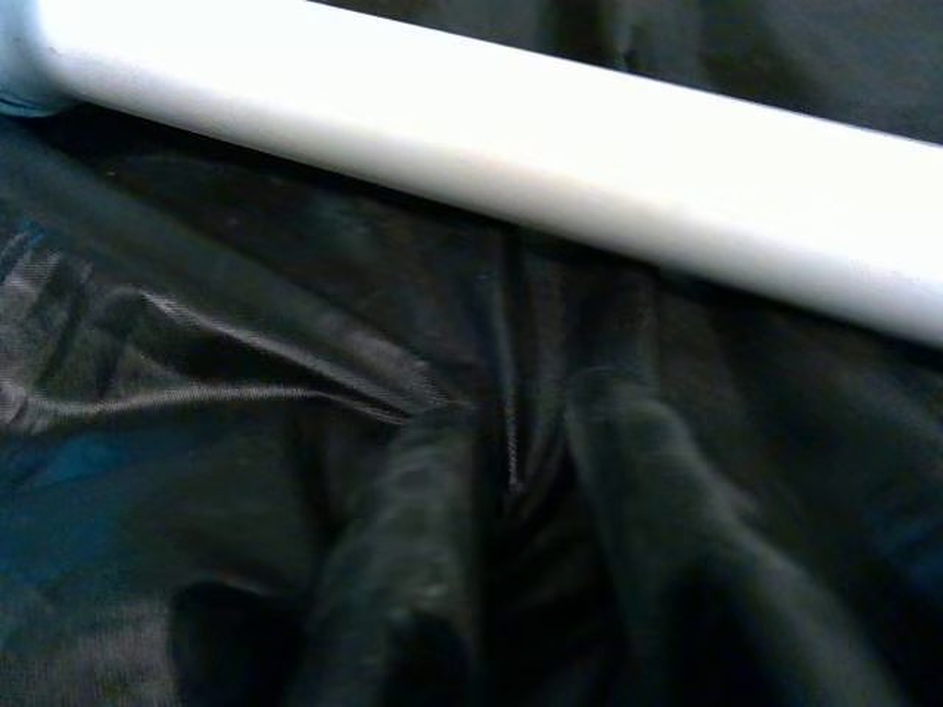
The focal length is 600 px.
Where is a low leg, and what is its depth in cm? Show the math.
Position in the image: (590, 149)
Edges: (462, 208), (504, 45)
Span in pixels = √((504 − 462)² + (208 − 45)²) = 168 px
Real span ≈ 2.5 cm
Distance = focal length × real span / span in pixels = 600 × 2.5 / 168 = 8.9 cm
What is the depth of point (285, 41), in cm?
9.0
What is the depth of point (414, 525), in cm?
6.0
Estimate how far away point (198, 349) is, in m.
0.101
